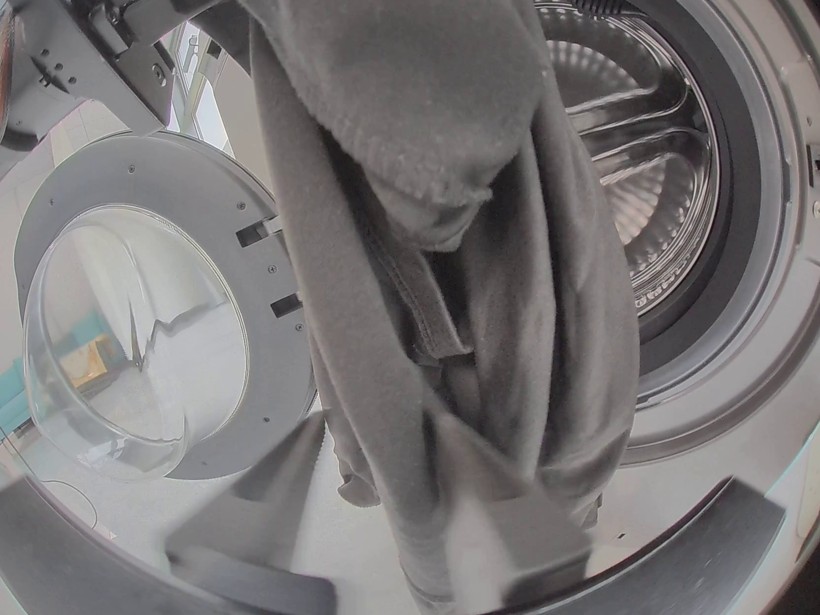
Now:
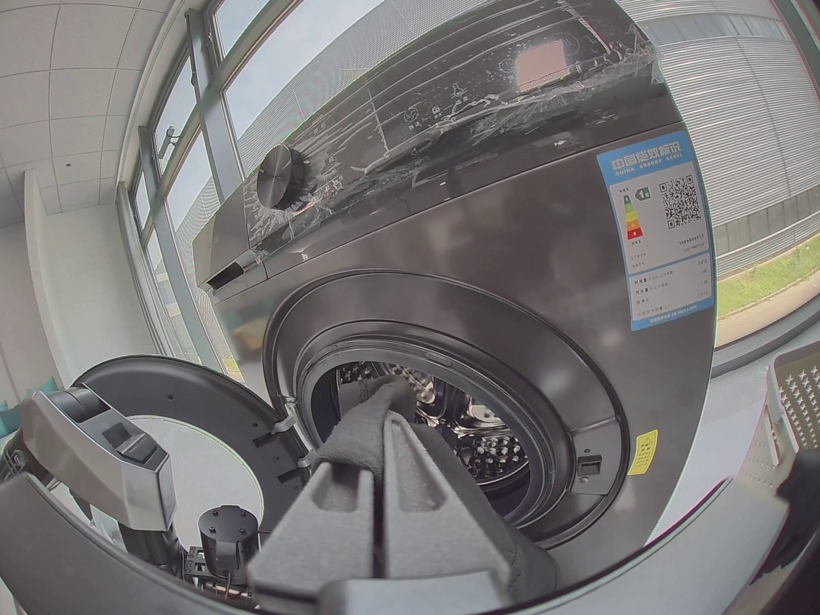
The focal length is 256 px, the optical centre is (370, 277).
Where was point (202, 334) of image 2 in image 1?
hidden
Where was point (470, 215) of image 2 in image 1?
out of view
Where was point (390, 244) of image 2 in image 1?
out of view
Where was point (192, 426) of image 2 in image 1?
[153, 212]
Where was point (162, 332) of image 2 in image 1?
hidden
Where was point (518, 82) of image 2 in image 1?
out of view
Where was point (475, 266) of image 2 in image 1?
out of view
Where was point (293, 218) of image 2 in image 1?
out of view
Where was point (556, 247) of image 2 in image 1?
out of view
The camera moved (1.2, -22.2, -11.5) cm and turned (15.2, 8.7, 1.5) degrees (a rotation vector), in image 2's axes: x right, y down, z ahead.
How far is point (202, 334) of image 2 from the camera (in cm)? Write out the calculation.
In image 1: hidden, so can't triangulate
Estimated depth ≈ 220.0 cm
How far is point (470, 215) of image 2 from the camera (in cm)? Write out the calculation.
In image 1: out of view, so can't triangulate
Estimated depth ≈ 15.4 cm
